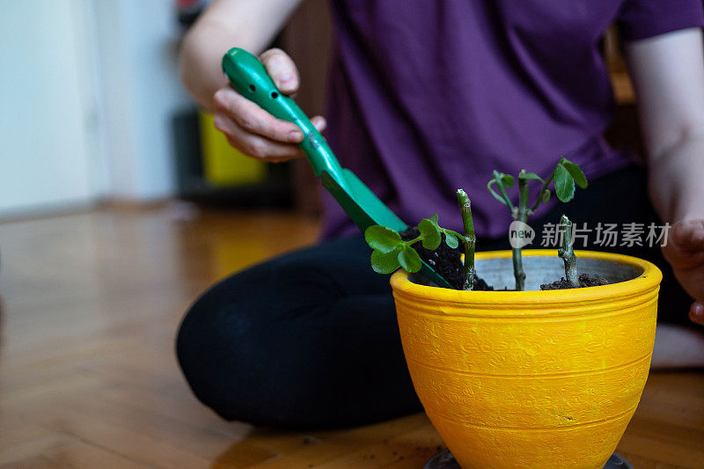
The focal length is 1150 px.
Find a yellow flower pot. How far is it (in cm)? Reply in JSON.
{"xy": [531, 358], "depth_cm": 83.1}
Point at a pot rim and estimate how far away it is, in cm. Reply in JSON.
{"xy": [540, 296], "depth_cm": 81.9}
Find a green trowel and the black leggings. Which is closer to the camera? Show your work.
Green trowel: pixel (314, 148), depth ≈ 100.1 cm
Black leggings: pixel (345, 326), depth ≈ 114.3 cm
Depths: 100.1 < 114.3
Closer to the camera: green trowel
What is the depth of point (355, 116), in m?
1.347
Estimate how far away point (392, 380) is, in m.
1.139
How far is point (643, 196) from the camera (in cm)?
125.2
